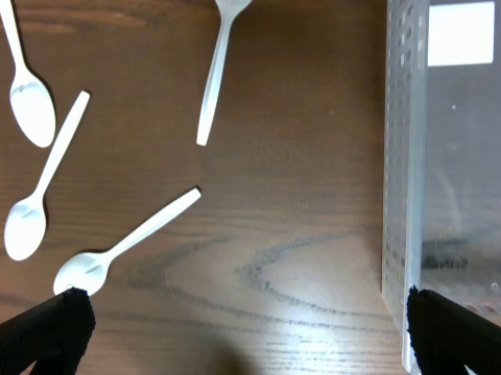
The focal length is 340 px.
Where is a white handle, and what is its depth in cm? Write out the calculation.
Position in the image: (68, 129)
Opposite edges: (36, 193), (86, 93)
Apparent size = sqrt((86 - 36)^2 + (193 - 93)^2) = 112 px
True size: about 10.2 cm
Distance from the camera = focal length * true size / apparent size = 340 * 10.2 / 112 = 31.0 cm
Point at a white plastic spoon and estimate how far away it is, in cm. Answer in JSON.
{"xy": [30, 99], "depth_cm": 29.2}
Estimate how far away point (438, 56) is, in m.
0.262
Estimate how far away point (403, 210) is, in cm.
21.1
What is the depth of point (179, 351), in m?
0.307
